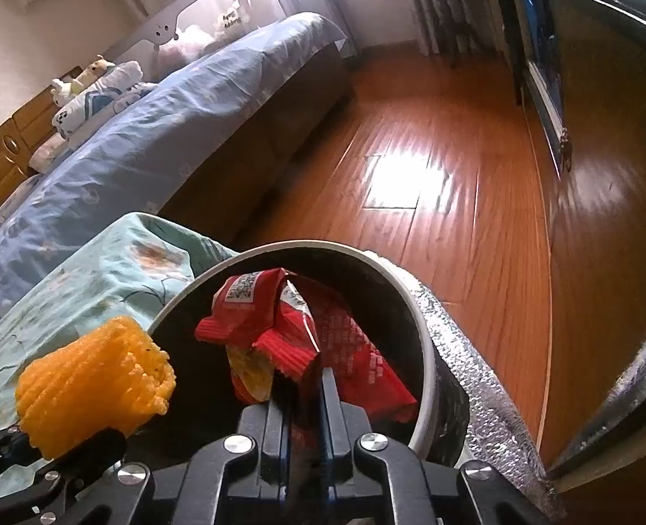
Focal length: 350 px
| distance from camera to point (300, 38) (m) | 1.186 |
| point (55, 261) distance to camera (m) | 0.523 |
| point (147, 142) rearward offset from point (159, 232) (m) | 0.319 |
